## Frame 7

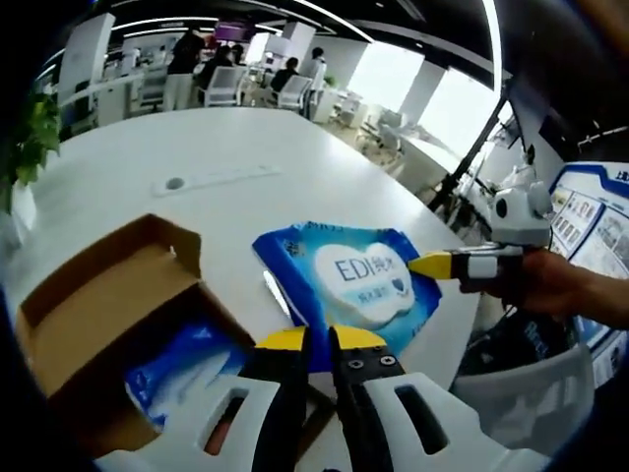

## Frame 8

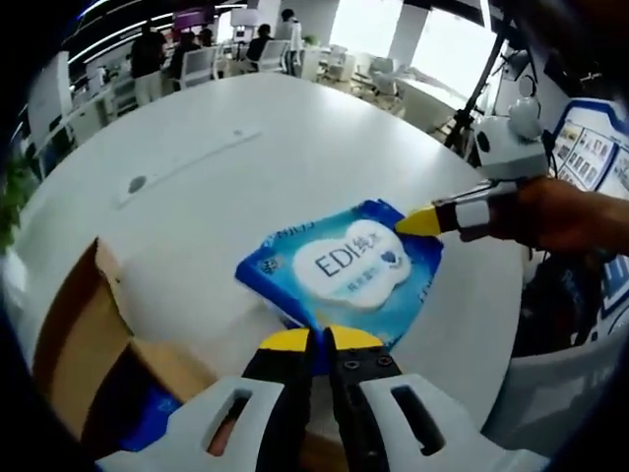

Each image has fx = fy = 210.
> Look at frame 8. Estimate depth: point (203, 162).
approx. 11.3 inches
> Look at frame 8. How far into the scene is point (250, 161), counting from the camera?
approx. 11.7 inches
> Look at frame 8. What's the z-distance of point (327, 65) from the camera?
approx. 122.5 inches
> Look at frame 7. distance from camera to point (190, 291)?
approx. 5.8 inches
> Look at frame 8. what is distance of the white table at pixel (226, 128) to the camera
approx. 14.1 inches
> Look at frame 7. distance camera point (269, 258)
approx. 4.9 inches
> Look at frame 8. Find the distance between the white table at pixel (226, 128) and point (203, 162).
approx. 4.9 inches
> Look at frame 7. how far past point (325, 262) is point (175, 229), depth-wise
approx. 1.3 inches
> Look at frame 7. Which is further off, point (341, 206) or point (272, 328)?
point (341, 206)
